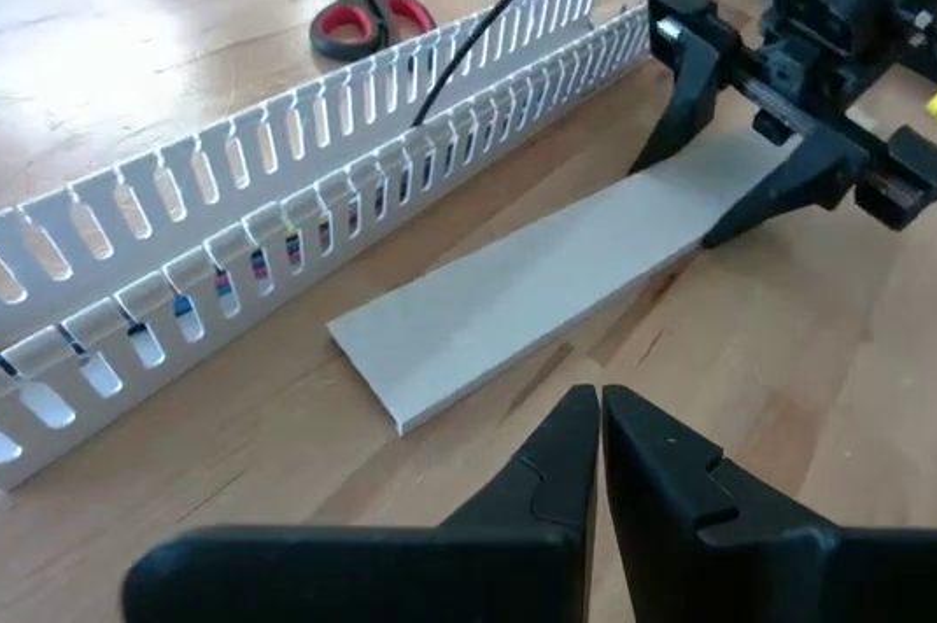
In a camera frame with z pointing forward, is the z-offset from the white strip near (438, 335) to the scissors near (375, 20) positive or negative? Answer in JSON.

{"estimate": "positive"}

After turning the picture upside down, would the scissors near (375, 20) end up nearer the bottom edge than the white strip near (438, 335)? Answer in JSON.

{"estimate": "yes"}

